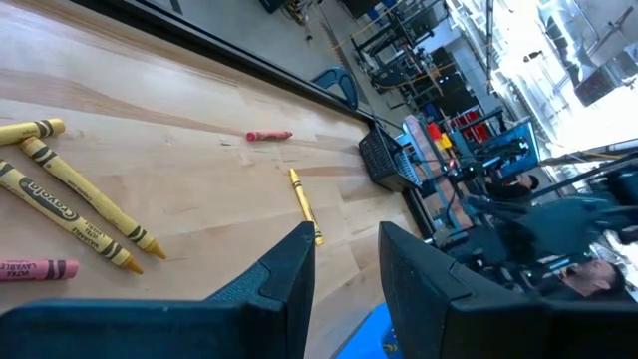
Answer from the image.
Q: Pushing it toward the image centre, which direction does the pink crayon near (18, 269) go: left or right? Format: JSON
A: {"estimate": "right"}
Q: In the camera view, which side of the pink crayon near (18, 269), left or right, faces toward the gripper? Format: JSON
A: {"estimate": "right"}
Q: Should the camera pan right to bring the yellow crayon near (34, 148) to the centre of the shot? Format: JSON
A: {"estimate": "no"}
